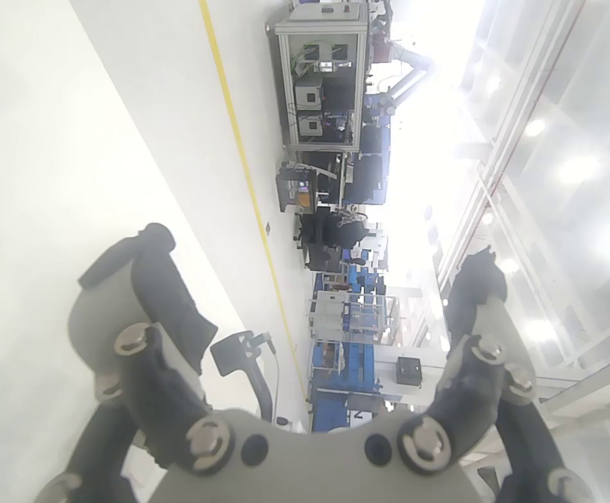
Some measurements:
[INFO] the spot at (36, 388) observed depth: 29 cm
[INFO] the spot at (401, 424) ↔ the spot at (469, 90) distance: 802 cm
[INFO] the spot at (401, 424) depth estimate: 6 cm
